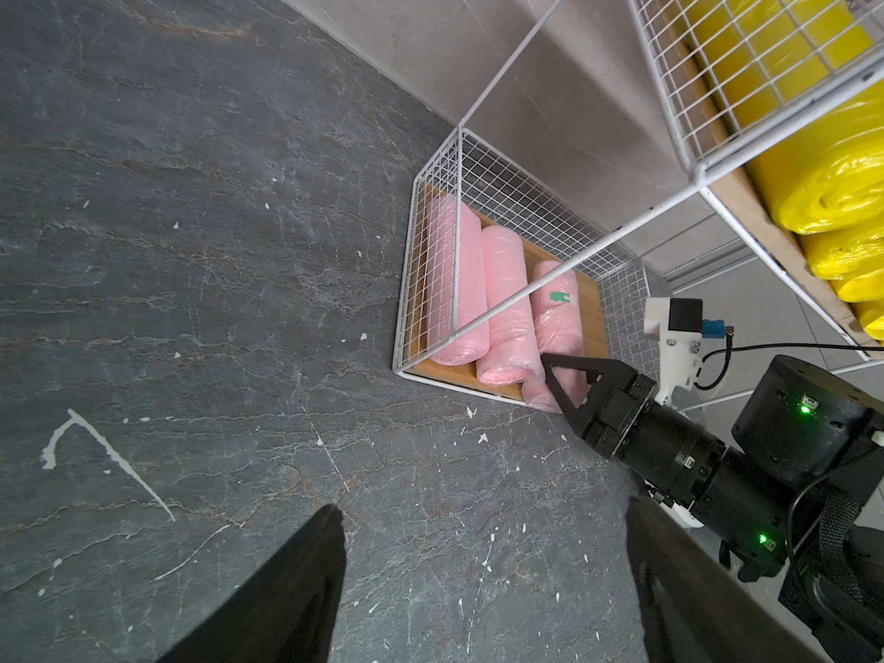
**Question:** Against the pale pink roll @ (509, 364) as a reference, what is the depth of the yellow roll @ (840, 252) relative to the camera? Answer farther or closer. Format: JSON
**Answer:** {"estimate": "closer"}

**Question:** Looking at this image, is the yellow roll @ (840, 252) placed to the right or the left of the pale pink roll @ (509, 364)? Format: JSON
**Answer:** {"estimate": "right"}

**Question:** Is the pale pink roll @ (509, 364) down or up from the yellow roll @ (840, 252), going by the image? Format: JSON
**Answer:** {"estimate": "down"}

